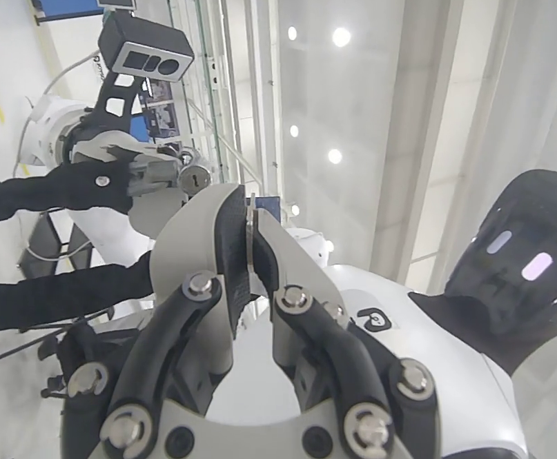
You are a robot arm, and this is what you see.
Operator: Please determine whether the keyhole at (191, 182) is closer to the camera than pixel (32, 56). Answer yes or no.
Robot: Yes.
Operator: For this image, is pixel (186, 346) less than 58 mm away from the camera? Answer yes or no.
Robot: No.
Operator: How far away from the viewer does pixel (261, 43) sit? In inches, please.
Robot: About 202.4 in.
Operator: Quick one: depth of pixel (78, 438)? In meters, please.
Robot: About 0.061 m.
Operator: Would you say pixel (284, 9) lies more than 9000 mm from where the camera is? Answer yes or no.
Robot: No.
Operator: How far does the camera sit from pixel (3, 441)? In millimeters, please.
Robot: About 1471 mm.
